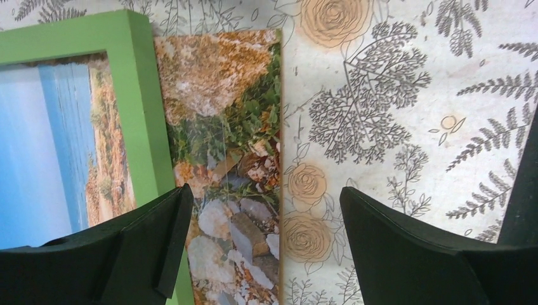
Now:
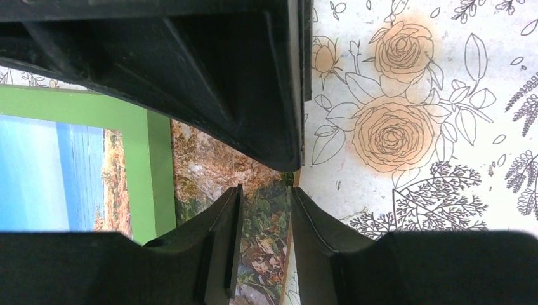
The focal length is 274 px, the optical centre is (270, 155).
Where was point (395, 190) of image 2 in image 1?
[346, 62]
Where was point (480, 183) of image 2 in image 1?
[416, 36]
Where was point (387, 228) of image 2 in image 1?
[346, 102]
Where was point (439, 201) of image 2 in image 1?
[385, 62]
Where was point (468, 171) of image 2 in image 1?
[404, 26]
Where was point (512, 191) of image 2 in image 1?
[444, 35]
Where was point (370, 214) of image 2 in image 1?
[329, 92]
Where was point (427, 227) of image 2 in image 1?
[379, 91]
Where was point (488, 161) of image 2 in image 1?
[419, 12]
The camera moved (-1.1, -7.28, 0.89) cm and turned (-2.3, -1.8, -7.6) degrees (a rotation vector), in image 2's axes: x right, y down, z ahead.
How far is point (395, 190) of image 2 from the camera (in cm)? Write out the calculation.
Same point in image 1: (346, 62)
Lens distortion: small
With the camera's turn undone = (346, 62) rotated by (2.3, 1.8, 7.6) degrees = (369, 60)
Parallax in y = 60 - 190 = -130 px
Pixels from centre = 60 - 155 = -95 px
Depth = (focal length × move down - pixels from centre × move ahead) / parallax = (274 × (-7.28) - (-95) × 0.89) / (-130) = (-1994.72 - (-84.55)) / (-130) = -1910.17 / (-130) = 14.7 cm
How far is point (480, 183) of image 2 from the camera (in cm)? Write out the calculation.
Same point in image 1: (416, 36)
Lens distortion: small
With the camera's turn undone = (416, 36) rotated by (2.3, 1.8, 7.6) degrees = (446, 42)
Parallax in y = 42 - 183 = -141 px
Pixels from centre = 42 - 155 = -113 px
Depth = (focal length × move down - pixels from centre × move ahead) / parallax = (274 × (-7.28) - (-113) × 0.89) / (-141) = (-1994.72 - (-100.57)) / (-141) = -1894.15 / (-141) = 13.4 cm
